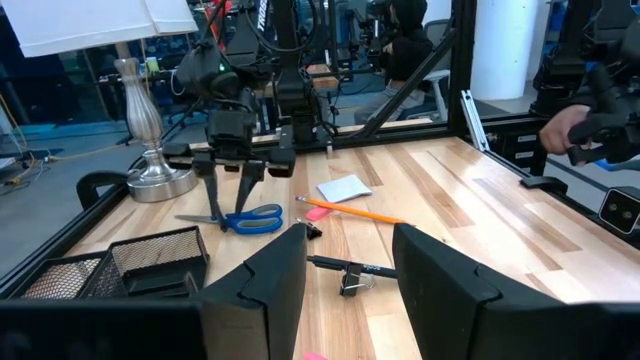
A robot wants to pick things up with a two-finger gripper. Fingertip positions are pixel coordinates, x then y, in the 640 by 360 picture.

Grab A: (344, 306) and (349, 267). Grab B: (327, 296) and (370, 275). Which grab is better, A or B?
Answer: A

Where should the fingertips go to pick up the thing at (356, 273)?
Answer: [[308, 281], [391, 287]]

